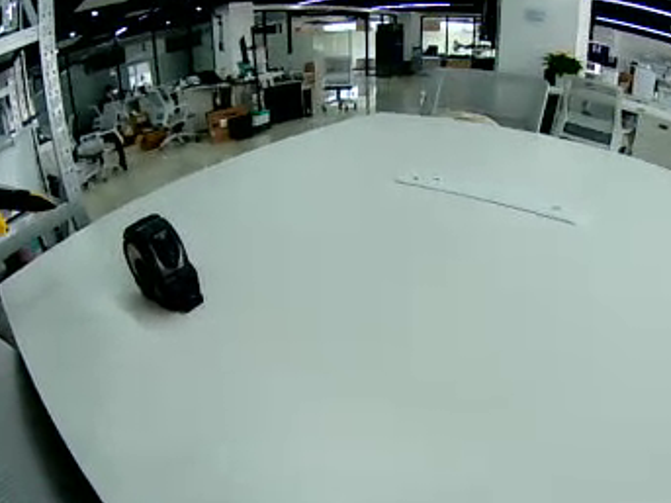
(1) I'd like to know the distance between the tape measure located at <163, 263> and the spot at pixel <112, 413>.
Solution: 0.154 m
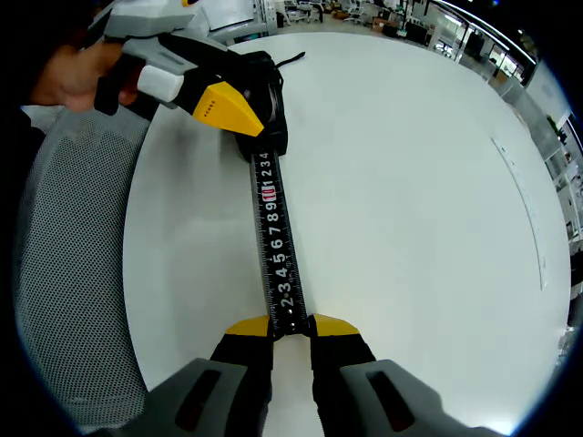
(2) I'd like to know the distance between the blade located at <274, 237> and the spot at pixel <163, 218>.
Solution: 0.120 m
